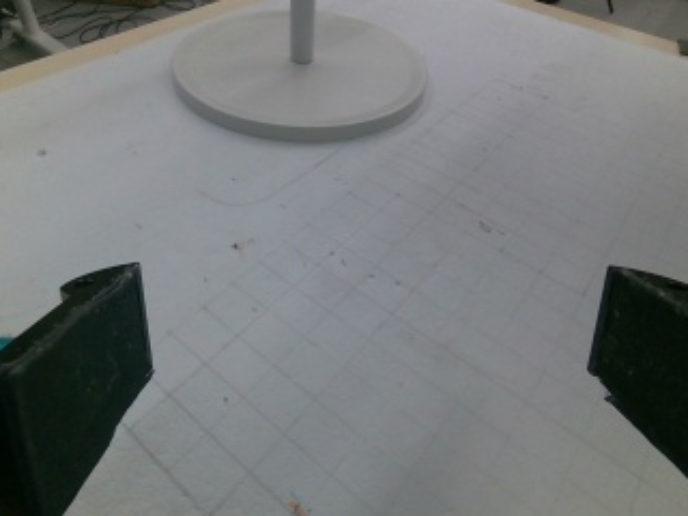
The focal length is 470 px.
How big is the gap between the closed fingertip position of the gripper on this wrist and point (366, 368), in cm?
10.6

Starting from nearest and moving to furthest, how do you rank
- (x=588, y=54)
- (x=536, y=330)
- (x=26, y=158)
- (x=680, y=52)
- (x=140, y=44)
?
(x=536, y=330) → (x=26, y=158) → (x=140, y=44) → (x=588, y=54) → (x=680, y=52)

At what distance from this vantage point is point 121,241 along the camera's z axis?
24.7 centimetres

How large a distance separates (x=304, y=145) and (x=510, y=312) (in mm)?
175

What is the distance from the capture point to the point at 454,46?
1.509 feet

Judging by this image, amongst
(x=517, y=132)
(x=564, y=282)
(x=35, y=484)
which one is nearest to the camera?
(x=35, y=484)

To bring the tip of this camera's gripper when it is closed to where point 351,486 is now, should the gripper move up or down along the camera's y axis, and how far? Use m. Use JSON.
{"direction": "down", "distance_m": 0.079}

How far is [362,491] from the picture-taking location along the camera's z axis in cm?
17.6

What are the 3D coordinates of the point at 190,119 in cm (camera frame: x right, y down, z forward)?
(-11.1, -10.0, 33.2)

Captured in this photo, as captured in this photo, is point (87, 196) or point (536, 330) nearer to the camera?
point (536, 330)

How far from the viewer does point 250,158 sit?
0.31 metres

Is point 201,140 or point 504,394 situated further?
point 201,140

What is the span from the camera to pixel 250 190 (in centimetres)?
28.6

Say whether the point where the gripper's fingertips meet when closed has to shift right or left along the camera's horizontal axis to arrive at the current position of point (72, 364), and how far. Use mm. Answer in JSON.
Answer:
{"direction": "left", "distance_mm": 45}

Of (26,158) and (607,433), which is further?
(26,158)

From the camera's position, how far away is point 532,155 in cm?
34.0

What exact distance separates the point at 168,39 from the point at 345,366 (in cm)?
36.1

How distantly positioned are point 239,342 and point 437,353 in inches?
3.62

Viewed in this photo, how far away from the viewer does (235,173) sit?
0.30 m

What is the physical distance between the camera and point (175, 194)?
10.90 inches

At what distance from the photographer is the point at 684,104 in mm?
419

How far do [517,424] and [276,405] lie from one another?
0.335 ft

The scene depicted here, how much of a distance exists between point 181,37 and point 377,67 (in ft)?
0.61

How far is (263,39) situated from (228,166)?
16.8 centimetres

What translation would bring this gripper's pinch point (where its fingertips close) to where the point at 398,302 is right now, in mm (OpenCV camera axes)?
(23, 15, 125)

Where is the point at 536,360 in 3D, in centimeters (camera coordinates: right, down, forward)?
(9.0, 4.8, 22.3)

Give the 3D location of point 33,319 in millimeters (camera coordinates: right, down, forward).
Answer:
(-145, 29, 210)
